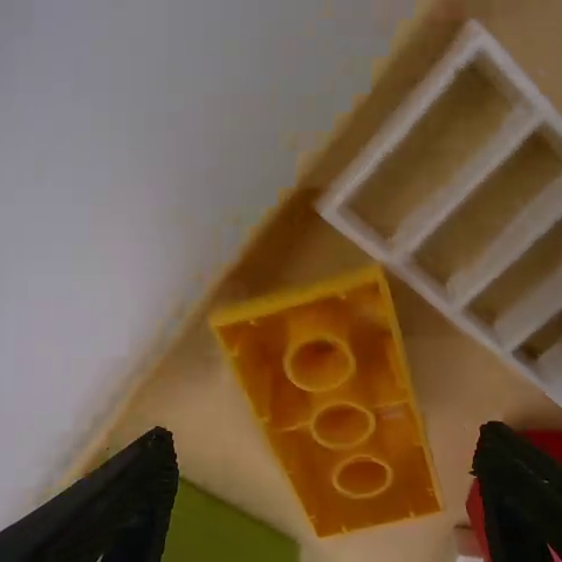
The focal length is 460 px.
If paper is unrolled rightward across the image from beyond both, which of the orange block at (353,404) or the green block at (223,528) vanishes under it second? The orange block.
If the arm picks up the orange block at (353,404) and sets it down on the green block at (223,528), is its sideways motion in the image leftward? Yes.
